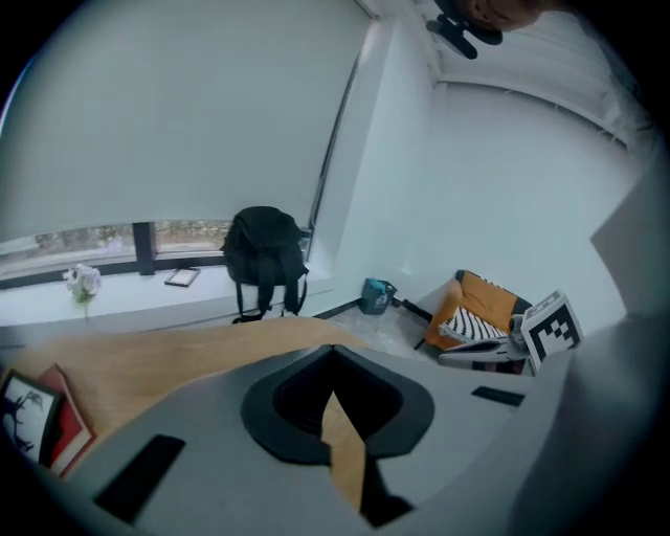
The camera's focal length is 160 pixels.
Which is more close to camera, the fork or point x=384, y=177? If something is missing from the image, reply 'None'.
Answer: None
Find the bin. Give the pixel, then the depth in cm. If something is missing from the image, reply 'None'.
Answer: x=377, y=296, 127.9cm
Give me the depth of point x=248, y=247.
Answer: Approximately 61.1cm
